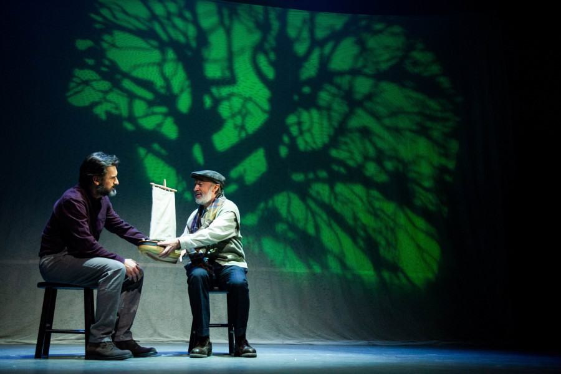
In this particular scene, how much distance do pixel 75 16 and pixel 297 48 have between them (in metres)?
1.98

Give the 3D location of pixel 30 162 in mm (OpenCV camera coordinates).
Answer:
(-2008, -198, 4270)

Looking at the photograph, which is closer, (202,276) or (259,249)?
(202,276)

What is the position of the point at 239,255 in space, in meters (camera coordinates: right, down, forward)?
(-0.25, 0.41, 3.23)

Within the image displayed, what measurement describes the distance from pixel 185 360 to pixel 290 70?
9.84 ft

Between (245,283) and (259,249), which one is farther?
(259,249)

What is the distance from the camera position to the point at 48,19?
179 inches

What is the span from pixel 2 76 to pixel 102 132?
925 millimetres

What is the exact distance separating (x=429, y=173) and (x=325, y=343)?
183 cm

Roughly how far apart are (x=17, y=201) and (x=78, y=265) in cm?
184

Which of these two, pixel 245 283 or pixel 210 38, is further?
pixel 210 38

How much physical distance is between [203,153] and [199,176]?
1273 mm

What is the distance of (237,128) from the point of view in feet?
15.4

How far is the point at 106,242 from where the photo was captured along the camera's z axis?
4.31 m

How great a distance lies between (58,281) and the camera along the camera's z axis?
2771 millimetres

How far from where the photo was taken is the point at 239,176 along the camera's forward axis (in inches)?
181

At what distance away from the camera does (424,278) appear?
475 cm

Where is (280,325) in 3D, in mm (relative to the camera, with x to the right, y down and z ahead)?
(3, 1160, 4449)

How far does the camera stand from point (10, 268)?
4117mm

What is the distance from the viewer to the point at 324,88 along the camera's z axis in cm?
495

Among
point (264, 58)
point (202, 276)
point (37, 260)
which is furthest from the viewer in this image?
point (264, 58)

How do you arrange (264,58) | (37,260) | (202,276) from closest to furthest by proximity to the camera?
(202,276), (37,260), (264,58)

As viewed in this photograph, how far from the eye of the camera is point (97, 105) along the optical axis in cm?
446
